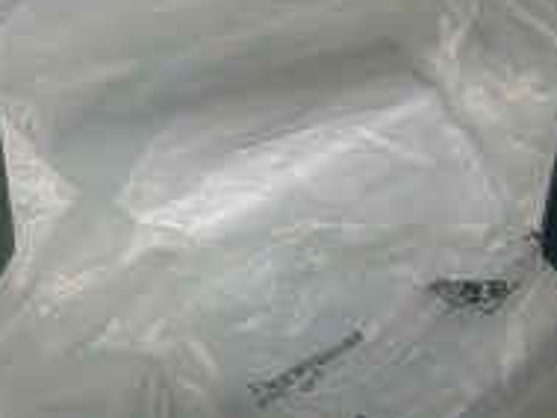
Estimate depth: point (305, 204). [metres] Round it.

0.21 metres, roughly.

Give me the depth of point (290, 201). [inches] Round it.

It's roughly 8 inches from the lens.

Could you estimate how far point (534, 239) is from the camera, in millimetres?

About 203 millimetres.

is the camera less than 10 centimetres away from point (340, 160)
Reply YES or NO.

NO

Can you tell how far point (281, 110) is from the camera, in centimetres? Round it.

Roughly 23 centimetres from the viewpoint.

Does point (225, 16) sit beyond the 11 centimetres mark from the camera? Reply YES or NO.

YES

